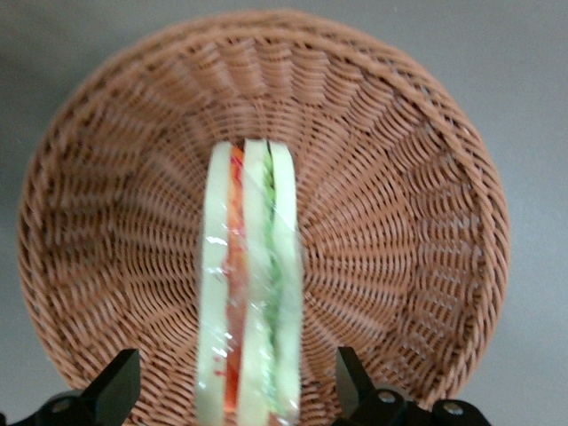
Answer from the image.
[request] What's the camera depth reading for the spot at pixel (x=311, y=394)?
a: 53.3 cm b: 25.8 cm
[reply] b
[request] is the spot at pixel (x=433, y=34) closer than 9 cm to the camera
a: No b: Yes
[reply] a
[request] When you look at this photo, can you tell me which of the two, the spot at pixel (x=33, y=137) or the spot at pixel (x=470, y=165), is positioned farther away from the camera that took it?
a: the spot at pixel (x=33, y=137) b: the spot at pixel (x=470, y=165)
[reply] a
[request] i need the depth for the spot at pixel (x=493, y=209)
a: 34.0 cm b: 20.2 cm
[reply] b
